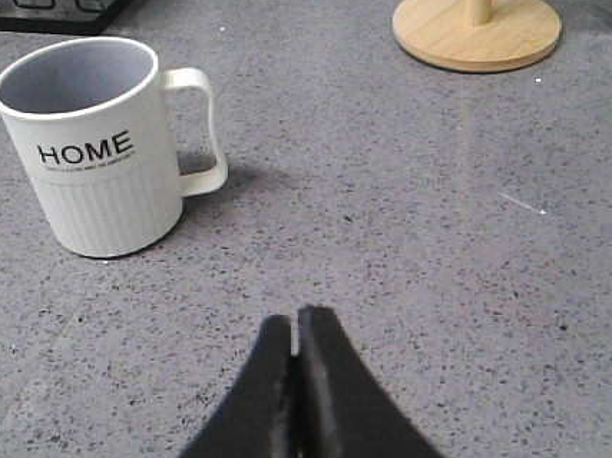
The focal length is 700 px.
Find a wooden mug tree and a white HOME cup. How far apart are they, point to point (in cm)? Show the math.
Wooden mug tree: at (477, 25), depth ≈ 53.8 cm
White HOME cup: at (88, 152), depth ≈ 33.6 cm
Difference in the image plane ≈ 26.0 cm
Depth difference = 53.8 - 33.6 = 20.2 cm
Straight-line distance = √(difference in the image plane² + depth difference²) = √(26.0² + 20.2²) = 32.9 cm
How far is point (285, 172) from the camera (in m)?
0.436
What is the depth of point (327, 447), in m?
0.077
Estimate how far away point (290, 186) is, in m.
0.424
